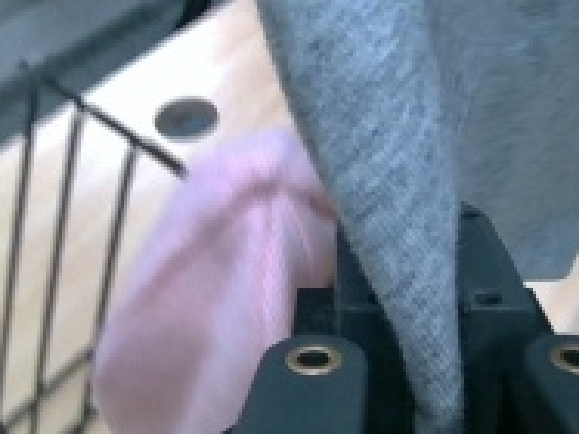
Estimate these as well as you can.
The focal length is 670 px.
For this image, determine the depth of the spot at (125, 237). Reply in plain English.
Around 455 mm.
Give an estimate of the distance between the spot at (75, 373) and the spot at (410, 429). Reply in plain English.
About 342 mm.
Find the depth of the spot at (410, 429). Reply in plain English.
Close to 83 mm.
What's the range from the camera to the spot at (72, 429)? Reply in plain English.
The spot at (72, 429) sits about 369 mm away.
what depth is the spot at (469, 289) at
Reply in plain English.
Looks like 86 mm.
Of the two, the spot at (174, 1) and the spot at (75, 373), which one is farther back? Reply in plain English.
Probably the spot at (174, 1).
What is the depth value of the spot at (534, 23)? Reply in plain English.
Estimated at 117 mm.
